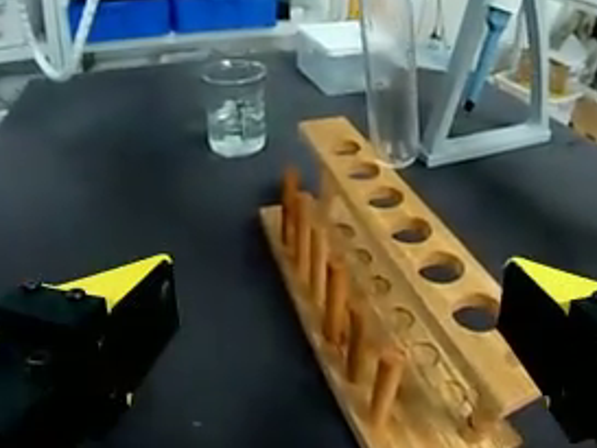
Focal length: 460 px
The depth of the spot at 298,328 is 28.5 cm.
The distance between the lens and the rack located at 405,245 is 21.4 cm.
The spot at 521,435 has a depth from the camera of 21.0 cm.
